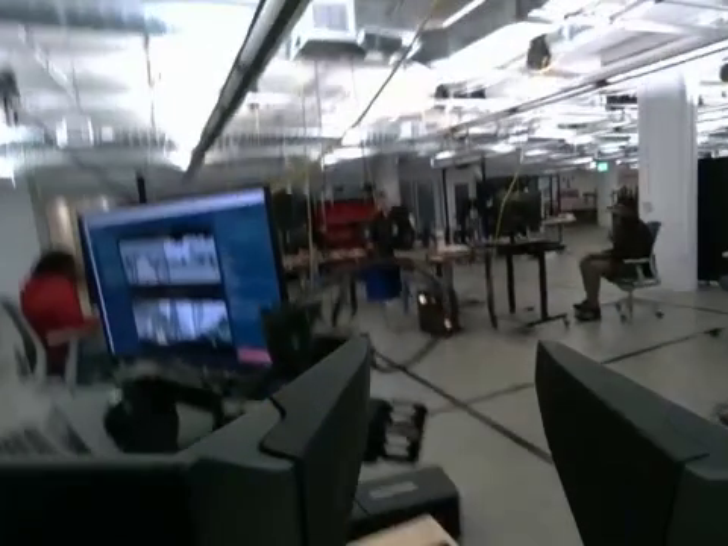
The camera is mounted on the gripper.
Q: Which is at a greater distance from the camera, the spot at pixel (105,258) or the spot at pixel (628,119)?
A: the spot at pixel (628,119)
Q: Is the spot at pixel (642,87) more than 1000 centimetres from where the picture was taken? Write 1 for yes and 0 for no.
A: 0
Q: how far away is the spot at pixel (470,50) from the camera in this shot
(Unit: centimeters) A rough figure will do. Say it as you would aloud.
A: four hundred forty-five centimetres
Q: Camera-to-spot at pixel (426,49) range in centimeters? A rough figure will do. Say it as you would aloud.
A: four hundred fifty-two centimetres
